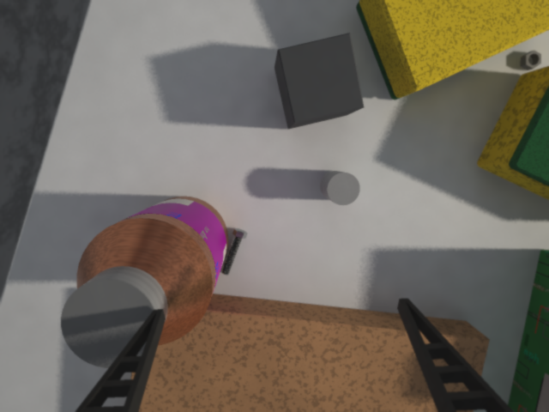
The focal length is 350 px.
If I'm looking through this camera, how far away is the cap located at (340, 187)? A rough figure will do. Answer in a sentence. The depth of the cap located at (340, 187) is 20 cm.
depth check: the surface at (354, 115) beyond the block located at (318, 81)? Yes.
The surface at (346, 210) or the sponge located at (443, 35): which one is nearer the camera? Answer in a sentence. Out of the surface at (346, 210) and the sponge located at (443, 35), closest to the camera is the sponge located at (443, 35).
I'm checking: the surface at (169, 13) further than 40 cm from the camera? No.
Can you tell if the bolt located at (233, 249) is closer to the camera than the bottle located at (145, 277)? No.
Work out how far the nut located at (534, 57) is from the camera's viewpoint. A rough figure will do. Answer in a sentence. In this image, the depth of the nut located at (534, 57) is roughly 22 cm.
